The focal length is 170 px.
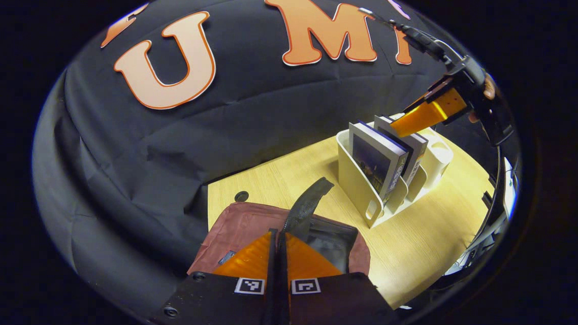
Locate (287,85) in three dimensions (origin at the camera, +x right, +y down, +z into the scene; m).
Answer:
(0.001, -0.259, 0.433)

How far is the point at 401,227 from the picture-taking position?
0.342m

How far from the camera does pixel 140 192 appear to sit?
380 millimetres

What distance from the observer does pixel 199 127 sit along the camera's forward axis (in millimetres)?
437

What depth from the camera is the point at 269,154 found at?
2.085 ft

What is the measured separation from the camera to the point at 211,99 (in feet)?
1.258

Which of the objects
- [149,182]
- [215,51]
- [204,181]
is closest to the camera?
[215,51]

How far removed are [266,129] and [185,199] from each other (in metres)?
0.425

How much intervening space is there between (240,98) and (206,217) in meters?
0.508

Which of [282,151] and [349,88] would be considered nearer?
[349,88]

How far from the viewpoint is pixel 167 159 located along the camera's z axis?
1.525ft

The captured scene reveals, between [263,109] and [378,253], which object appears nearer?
[378,253]

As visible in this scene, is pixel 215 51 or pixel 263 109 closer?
pixel 215 51

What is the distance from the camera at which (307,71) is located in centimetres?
41.2

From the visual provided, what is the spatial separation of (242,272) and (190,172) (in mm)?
596

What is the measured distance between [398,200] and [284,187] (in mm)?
375

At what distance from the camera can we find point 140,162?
16.05 inches

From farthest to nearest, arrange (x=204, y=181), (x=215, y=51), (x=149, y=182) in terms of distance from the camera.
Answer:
1. (x=204, y=181)
2. (x=149, y=182)
3. (x=215, y=51)

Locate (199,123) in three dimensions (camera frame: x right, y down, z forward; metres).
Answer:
(-0.267, -0.139, 0.425)

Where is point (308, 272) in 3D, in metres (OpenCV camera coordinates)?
(0.013, 0.072, 0.074)

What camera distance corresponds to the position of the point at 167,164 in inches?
18.79

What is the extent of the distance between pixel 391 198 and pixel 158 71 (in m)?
0.740

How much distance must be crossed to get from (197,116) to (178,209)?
1.236ft
